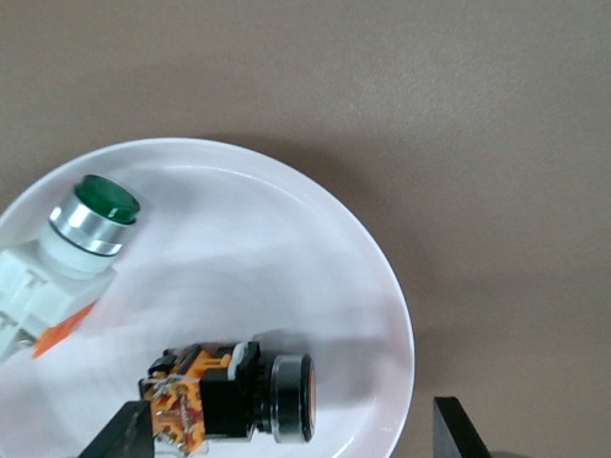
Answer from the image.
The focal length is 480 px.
<question>At what distance from the camera does the orange switch at column 234, row 394 appear, in inches? Don't use digits.</question>
<answer>Seven inches.</answer>
<question>Depth of the pink plate at column 333, row 246 from the viewer, in inches? Don't use digits.</question>
<answer>Eight inches.</answer>
<question>At what distance from the camera does the spot at column 454, row 16 appear, in inches? Don't use digits.</question>
<answer>Seven inches.</answer>
<question>How much distance separates the camera from the spot at column 192, row 308, in inches? Don't use digits.</question>
<answer>Eight inches.</answer>
